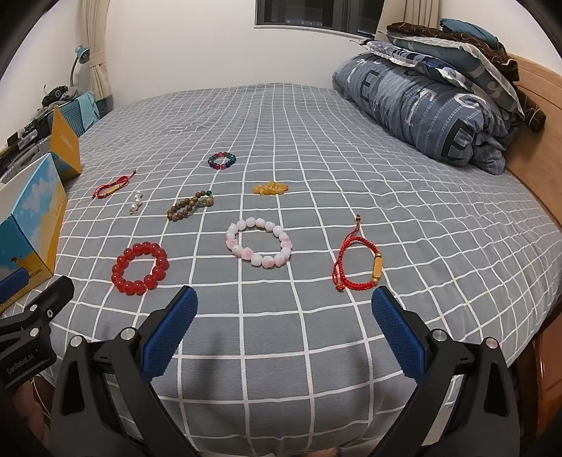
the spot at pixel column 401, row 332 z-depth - 0.07 m
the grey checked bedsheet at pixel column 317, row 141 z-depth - 0.52 m
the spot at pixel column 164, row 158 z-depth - 0.41 m
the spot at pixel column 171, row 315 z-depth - 0.08 m
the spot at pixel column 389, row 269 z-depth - 0.21 m
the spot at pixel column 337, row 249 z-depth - 0.24 m
